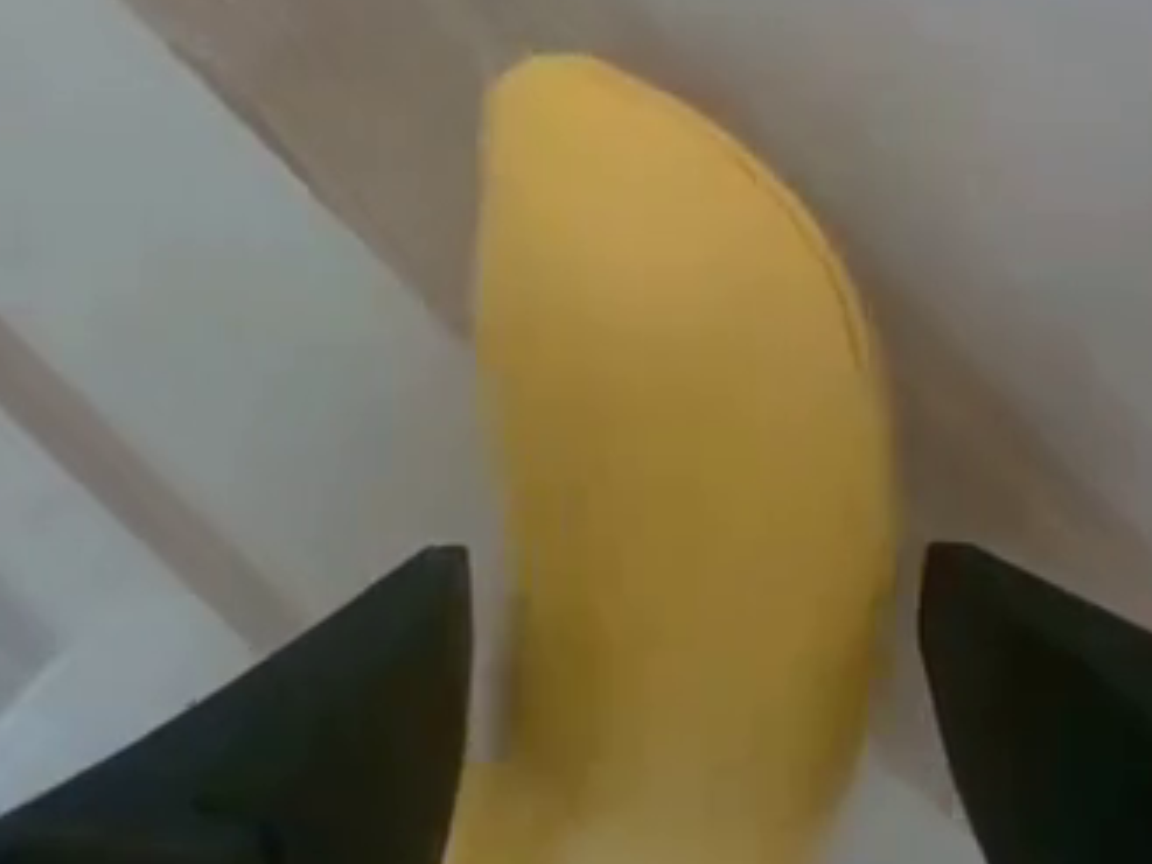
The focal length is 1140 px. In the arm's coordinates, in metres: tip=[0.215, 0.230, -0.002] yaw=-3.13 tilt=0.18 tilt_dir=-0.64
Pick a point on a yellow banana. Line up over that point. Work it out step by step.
Yellow banana: pixel (677, 456)
Spot straight below the gripper: (700, 583)
Gap right in the image ≈ -0.002 m
Gap up in the image ≈ 0.015 m
Image right, in the arm's axes = (cos(yaw), sin(yaw)) = (cos(-3.13), sin(-3.13)) = (-1.000, -0.012)
Image up, in the arm's axes = (-sin(yaw), cos(yaw)) = (0.012, -1.000)
Move = gap right × image right + gap up × image up = -0.002 × (-1.000, -0.012) + 0.015 × (0.012, -1.000) = (0.002, -0.015) m
Target = tip + move = (0.215, 0.230) + (0.002, -0.015) = (0.217, 0.215) m
Length of the move = √(0.002² + (-0.015)²) = 0.015 m
Lined up to begin with (within 0.02 m)? 0.015 < 0.02, so yes
